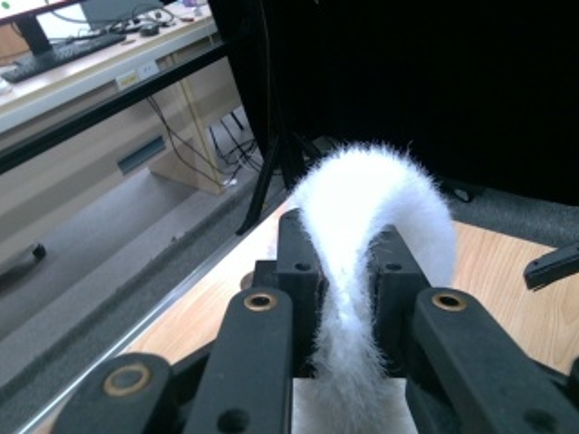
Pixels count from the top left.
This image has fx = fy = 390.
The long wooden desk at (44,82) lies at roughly 124.3 cm from the camera.
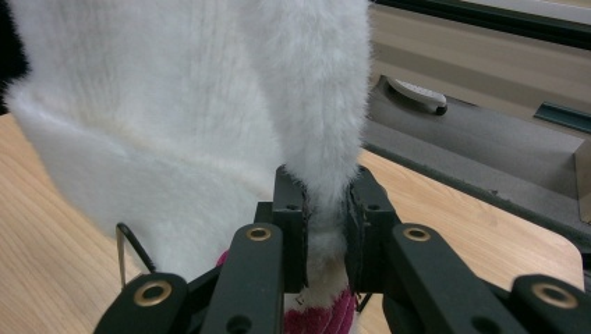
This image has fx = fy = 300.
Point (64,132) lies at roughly 15.8 cm from the camera.
